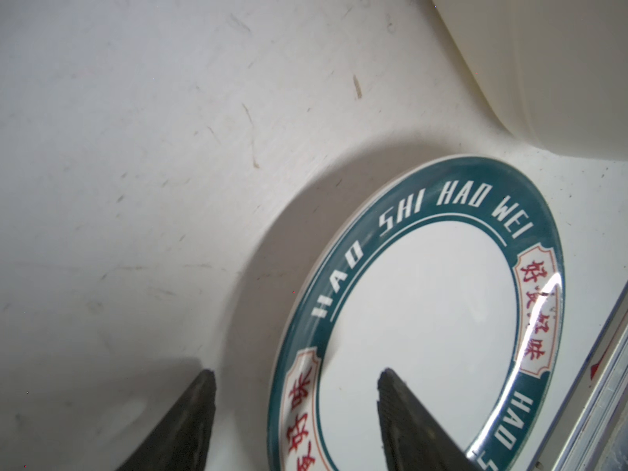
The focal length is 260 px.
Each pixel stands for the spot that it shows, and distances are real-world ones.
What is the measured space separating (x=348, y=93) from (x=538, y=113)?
0.079 meters

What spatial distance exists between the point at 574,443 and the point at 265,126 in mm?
360

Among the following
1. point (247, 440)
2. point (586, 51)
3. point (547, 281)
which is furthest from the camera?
point (547, 281)

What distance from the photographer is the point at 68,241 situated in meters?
0.071

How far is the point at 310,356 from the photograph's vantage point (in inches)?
4.07

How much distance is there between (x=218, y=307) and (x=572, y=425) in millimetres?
329

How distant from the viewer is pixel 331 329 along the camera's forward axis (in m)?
0.108

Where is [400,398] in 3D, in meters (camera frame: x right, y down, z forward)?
(0.025, 0.045, 0.081)

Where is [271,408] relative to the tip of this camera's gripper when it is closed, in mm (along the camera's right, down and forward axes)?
(-7, 5, -5)

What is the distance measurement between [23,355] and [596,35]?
7.27 inches

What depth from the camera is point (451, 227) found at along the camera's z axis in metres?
0.131

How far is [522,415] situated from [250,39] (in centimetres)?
23.2

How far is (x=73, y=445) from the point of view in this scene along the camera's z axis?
0.080 metres

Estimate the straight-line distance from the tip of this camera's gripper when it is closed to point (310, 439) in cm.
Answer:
3.4

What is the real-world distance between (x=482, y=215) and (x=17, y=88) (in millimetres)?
176

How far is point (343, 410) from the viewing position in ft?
0.417

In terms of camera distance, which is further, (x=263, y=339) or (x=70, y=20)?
(x=263, y=339)

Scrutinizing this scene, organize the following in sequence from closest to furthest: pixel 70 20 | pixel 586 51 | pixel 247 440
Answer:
1. pixel 70 20
2. pixel 586 51
3. pixel 247 440

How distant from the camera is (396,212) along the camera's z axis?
0.107 metres

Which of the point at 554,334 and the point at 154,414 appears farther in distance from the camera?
the point at 554,334

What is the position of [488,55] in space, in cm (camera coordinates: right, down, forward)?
(6.8, -6.6, 10.7)

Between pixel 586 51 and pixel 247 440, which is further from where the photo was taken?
pixel 247 440

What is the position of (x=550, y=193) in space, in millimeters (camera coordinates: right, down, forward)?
(150, -25, 179)

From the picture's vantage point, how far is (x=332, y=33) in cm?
9.5

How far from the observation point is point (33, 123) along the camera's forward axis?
0.064 meters

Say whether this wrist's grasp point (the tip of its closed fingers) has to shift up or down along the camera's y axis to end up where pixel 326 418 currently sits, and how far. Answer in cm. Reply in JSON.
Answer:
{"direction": "down", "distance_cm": 2.7}

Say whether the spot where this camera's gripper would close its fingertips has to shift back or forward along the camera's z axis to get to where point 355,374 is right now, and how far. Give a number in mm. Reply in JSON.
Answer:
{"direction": "forward", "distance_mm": 32}
